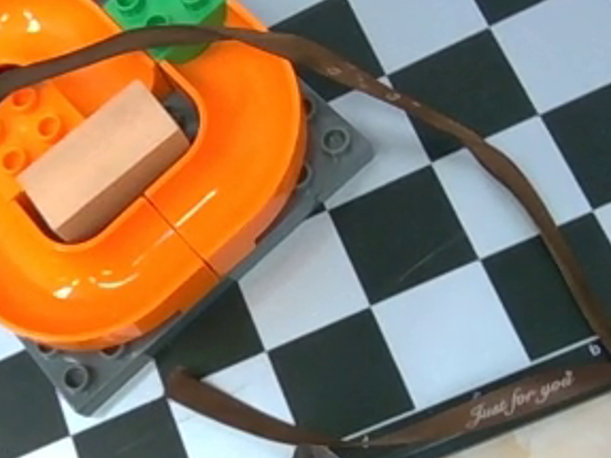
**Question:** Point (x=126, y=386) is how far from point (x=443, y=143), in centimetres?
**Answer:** roughly 12.9 centimetres

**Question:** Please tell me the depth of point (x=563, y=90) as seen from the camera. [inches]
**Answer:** roughly 12.1 inches

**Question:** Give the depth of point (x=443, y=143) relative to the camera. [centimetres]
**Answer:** roughly 30.8 centimetres

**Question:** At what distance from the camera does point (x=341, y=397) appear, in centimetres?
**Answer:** roughly 28.5 centimetres

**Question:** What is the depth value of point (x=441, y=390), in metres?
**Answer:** roughly 0.281 metres

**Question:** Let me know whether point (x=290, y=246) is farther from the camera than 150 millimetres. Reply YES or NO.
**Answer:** YES

